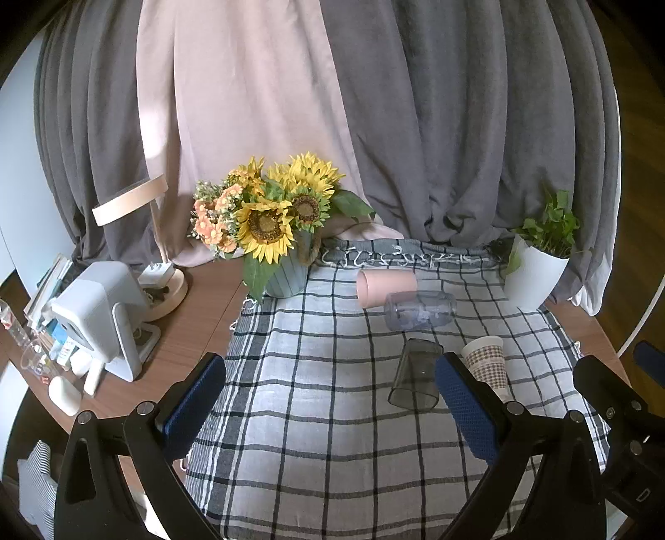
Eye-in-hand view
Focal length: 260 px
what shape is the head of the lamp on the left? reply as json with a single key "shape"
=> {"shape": "round"}
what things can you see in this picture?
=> there are some cups on a checked cloth, a vase of flowers, a potted plant, a lamp, curtains and some dark gripper parts.
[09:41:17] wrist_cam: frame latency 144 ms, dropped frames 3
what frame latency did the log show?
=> 144 ms
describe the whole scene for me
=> a table covered with a black and white checked cloth has several cups lying around on it, with flowers and a green plant behind them. grey and pink curtains hang at the back, and a lamp and some clutter sit off to the left. dark gripper arms with blue pads reach in from the bottom.
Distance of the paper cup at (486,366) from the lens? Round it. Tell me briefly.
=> Estimated at 30 cm.
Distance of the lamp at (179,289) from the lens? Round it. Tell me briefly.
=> 51 cm, roughly.
